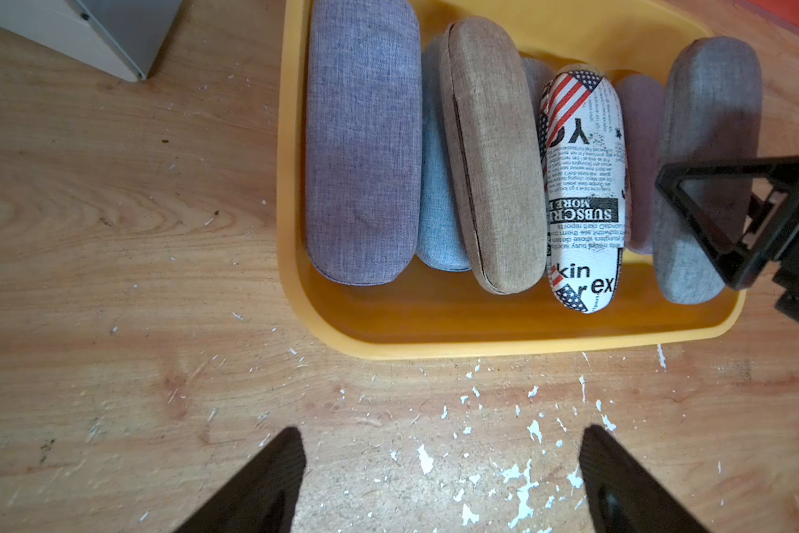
jaw tip to the tan fabric case at pixel (493,153) distance (centimeters): 14.6
the broad lavender fabric case at pixel (365,48) left/right from fingers (centimeters; positive means right): -3.9
gripper lateral delta to the yellow tray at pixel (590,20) (centimeters; use signs: + is right): +12.2
up/down move to align with the yellow tray (tool frame) (centimeters; count up as positive): +13.2
Cam view up-or-down from the gripper's centerline for the broad lavender fabric case at pixel (365,48): up
TCP approach distance the broad lavender fabric case at pixel (365,48) (centimeters): 14.3
